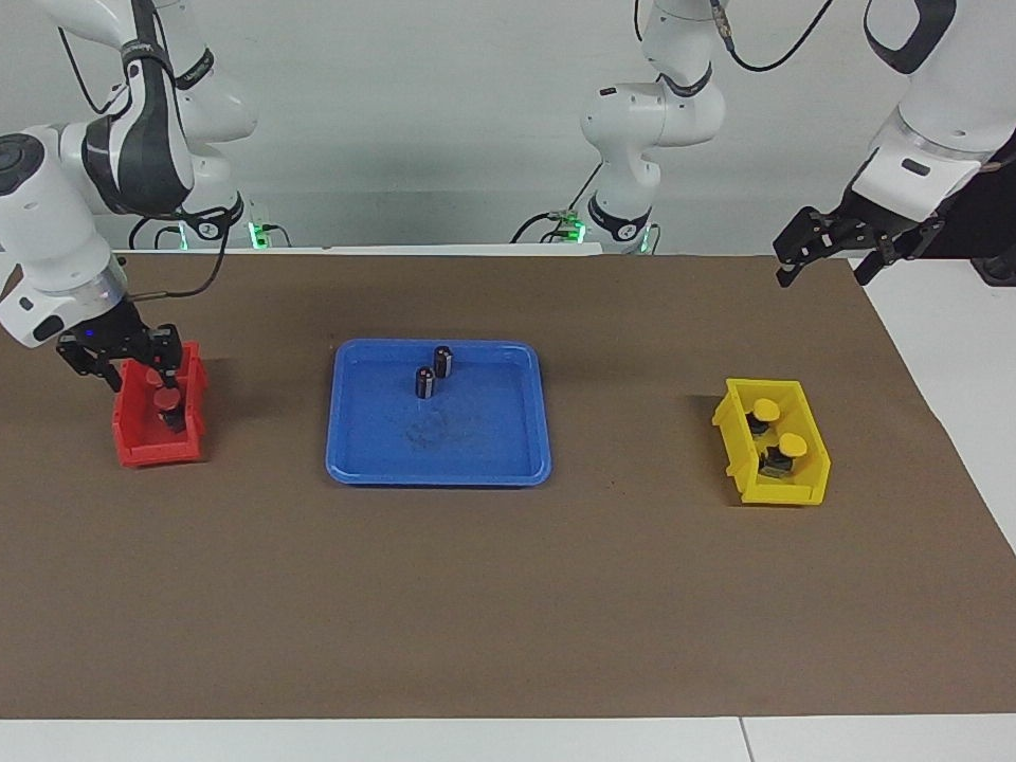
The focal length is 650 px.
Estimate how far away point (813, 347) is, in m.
1.136
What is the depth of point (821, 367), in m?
1.110
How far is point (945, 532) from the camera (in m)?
0.942
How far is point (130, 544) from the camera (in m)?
0.903
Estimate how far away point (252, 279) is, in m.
1.200
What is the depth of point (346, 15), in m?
1.486
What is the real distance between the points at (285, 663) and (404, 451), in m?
0.339
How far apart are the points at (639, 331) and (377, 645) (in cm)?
68.4
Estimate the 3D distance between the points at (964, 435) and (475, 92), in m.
1.250
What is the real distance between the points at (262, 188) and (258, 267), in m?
0.743
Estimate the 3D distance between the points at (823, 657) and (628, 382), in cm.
46.2
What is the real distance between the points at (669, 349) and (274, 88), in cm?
115.2
